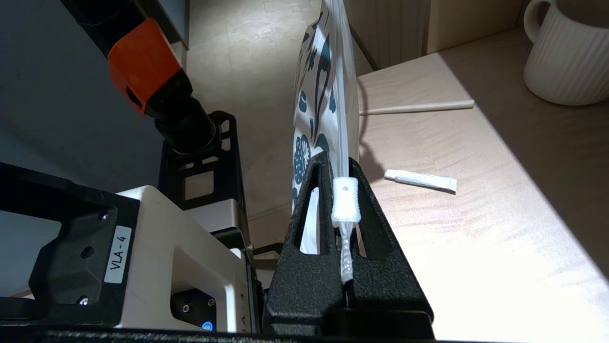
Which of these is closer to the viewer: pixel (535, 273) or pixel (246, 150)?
pixel (535, 273)
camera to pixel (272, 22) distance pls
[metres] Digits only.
2.087
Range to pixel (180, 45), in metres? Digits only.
2.104
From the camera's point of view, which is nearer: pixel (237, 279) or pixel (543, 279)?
pixel (543, 279)
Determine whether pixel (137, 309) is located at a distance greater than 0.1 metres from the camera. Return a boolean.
true
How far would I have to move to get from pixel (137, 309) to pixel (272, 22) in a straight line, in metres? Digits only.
2.188
